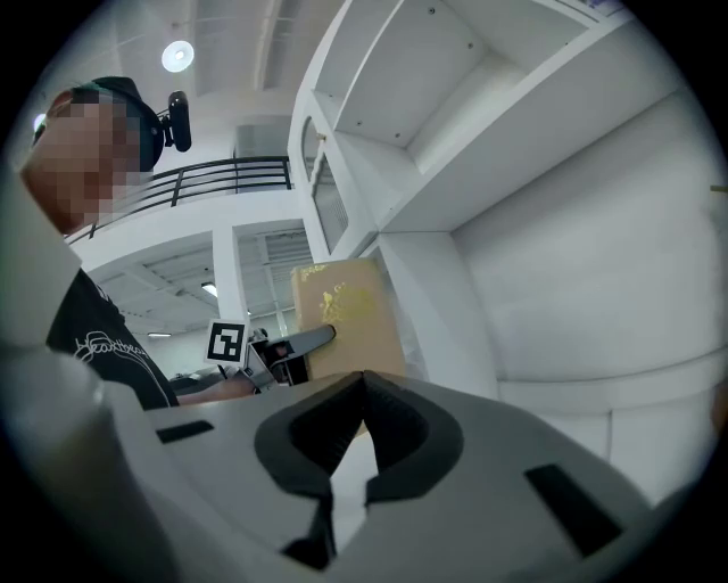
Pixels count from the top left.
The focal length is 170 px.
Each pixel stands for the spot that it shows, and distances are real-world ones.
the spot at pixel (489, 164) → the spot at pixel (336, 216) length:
13.7in.
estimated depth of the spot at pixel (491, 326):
14.3in.
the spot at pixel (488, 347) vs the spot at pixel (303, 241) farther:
The spot at pixel (303, 241).
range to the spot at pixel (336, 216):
16.5in.
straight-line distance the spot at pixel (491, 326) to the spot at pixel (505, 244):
7.8in.
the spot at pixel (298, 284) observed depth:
11.1in.
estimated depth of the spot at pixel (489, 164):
6.6in.
